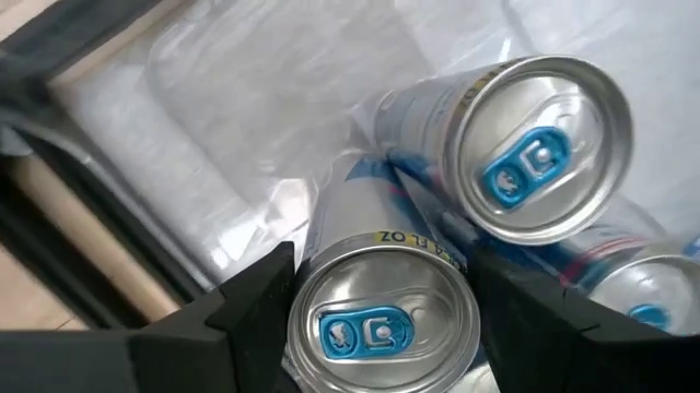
- the can at (383, 328) from fingertips, gripper axes: Left by 0.2 centimetres, down by 0.9 centimetres, back by 2.0 centimetres
